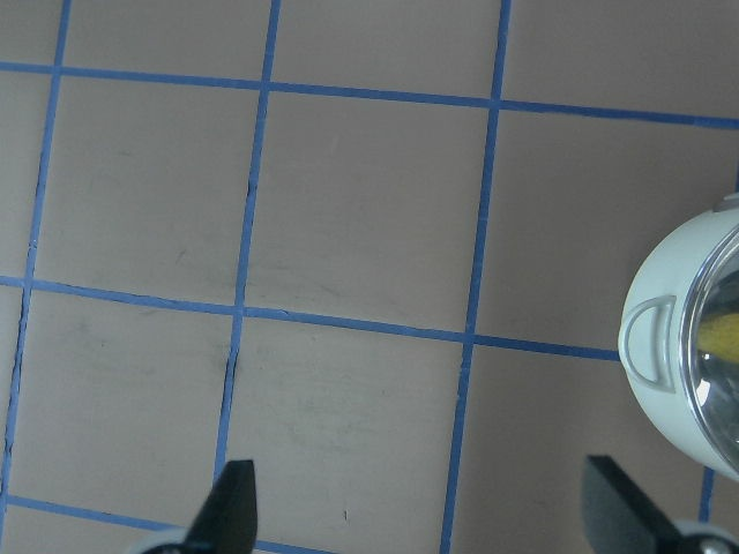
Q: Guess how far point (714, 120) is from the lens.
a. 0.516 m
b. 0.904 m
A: a
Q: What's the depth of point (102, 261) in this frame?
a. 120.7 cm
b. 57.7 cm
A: b
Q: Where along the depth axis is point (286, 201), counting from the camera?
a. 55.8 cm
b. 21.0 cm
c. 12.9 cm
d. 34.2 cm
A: a
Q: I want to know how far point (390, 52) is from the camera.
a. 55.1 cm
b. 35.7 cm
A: a
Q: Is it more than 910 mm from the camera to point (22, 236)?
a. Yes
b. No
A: b
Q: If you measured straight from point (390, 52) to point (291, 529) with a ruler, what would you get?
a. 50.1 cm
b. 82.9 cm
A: a
